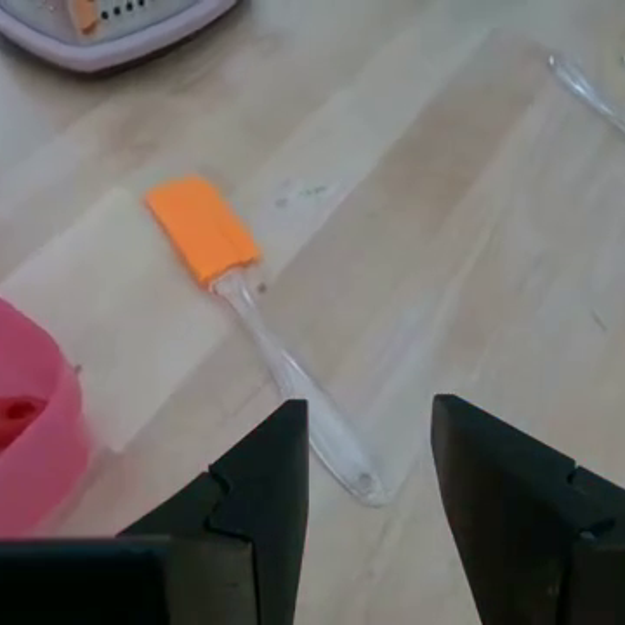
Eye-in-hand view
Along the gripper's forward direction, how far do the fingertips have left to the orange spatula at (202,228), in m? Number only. 0.171
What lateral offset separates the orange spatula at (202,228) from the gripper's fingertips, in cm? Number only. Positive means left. +6.4
